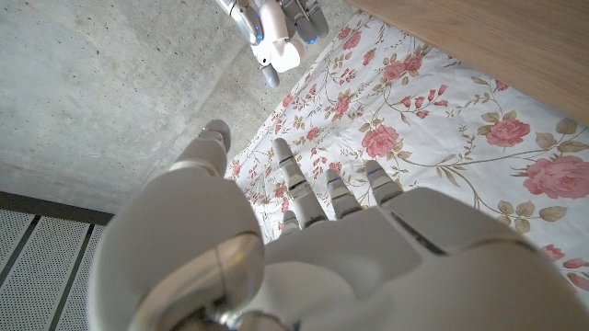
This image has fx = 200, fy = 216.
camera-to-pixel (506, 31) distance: 28.5 cm
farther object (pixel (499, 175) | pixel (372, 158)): Pixel (372, 158)
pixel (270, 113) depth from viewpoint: 104.5 cm
